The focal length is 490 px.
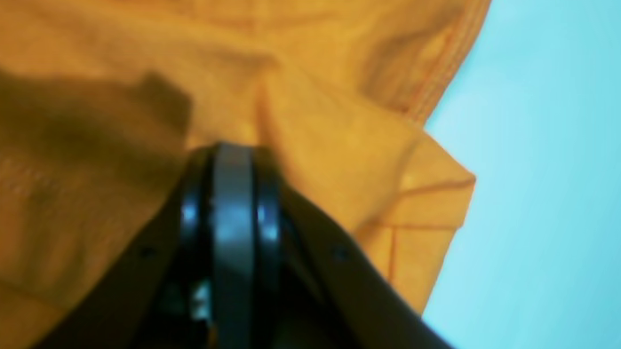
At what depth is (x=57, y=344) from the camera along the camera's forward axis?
0.058 metres

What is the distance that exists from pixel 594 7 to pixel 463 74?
0.182ft

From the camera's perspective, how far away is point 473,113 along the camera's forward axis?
18.0 cm

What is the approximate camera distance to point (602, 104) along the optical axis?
213 mm

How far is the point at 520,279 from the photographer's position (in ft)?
0.805

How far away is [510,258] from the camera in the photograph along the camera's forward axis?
23.4 cm

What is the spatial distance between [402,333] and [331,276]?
0.049 feet

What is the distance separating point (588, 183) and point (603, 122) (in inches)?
1.19

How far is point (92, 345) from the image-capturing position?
0.059 meters

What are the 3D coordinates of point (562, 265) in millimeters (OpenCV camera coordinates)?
(122, 46, 259)

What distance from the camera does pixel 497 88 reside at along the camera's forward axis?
18.0cm

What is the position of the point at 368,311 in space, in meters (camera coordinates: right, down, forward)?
(0.008, 0.020, 0.071)

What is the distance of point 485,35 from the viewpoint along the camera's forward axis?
16.7 centimetres

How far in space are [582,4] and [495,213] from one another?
8.1cm

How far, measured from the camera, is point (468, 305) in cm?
23.4

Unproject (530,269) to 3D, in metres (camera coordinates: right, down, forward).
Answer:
(0.102, 0.046, 0.247)
